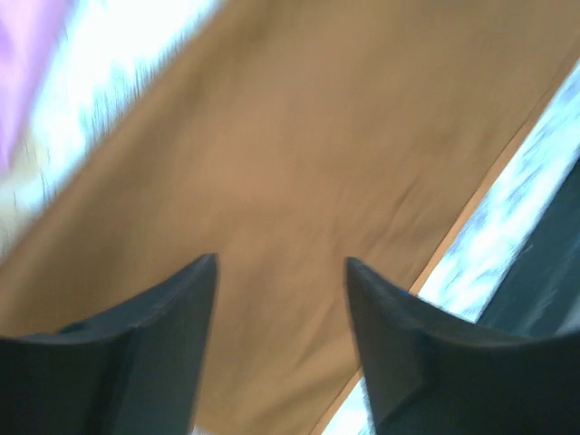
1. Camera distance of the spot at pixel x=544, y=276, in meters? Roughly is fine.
approximately 0.36 meters
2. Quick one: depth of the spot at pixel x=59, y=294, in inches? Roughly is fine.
approximately 7 inches
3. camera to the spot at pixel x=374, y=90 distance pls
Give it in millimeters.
approximately 240 millimeters
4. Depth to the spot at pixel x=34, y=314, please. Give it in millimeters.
approximately 179 millimeters
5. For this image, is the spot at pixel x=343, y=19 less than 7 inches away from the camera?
no
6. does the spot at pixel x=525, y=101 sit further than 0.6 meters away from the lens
no
